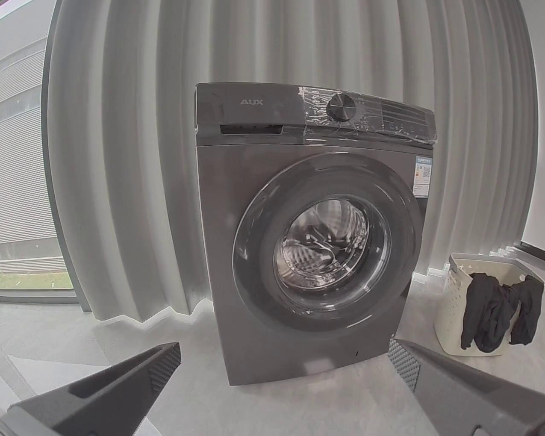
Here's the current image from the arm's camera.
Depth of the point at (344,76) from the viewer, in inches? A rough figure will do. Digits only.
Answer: 34
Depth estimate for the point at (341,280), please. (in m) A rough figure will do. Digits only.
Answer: 0.62
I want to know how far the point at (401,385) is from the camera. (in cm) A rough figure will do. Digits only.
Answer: 56
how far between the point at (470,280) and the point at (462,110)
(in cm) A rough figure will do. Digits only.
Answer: 107
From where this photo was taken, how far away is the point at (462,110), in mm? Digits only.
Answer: 987
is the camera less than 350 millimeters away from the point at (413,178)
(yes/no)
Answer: no
